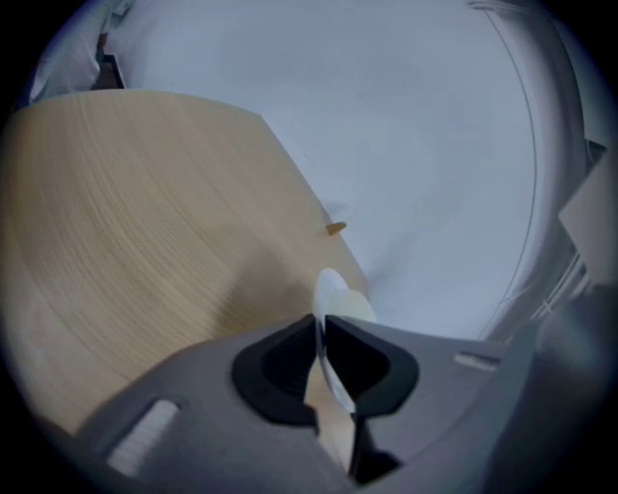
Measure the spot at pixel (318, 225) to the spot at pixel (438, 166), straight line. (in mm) Somewhere around 560 millimeters.
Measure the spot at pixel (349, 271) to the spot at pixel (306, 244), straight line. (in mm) Somewhere around 276 millimeters.
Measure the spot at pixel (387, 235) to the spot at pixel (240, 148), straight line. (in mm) Somewhere around 653 millimeters.
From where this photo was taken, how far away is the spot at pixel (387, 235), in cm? Its depth is about 63.7 centimeters.
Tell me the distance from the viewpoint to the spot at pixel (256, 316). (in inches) The spot at pixel (256, 316) sits about 6.6 inches away.
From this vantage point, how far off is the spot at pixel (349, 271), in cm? Roughly 55.5 centimeters from the viewpoint.
